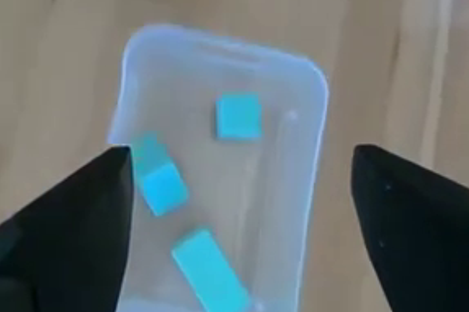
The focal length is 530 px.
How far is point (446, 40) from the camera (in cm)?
45.7
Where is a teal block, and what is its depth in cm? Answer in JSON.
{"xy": [198, 255], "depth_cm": 36.4}
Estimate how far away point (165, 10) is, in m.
0.440
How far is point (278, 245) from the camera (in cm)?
40.6
